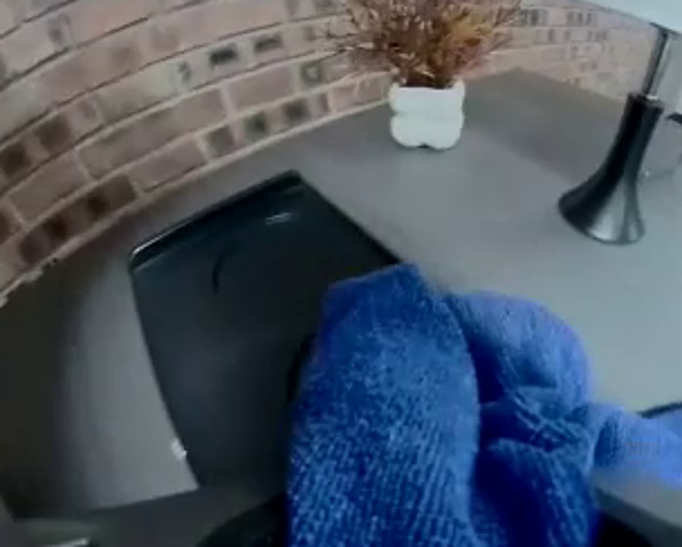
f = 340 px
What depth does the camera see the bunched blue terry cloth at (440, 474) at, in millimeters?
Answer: 62 millimeters
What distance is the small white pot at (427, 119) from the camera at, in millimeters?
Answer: 393 millimeters
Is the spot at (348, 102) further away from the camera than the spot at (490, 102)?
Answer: Yes
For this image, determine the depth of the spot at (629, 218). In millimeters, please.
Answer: 246 millimeters
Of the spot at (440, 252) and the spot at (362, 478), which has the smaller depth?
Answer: The spot at (362, 478)
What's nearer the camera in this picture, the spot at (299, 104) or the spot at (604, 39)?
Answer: The spot at (299, 104)
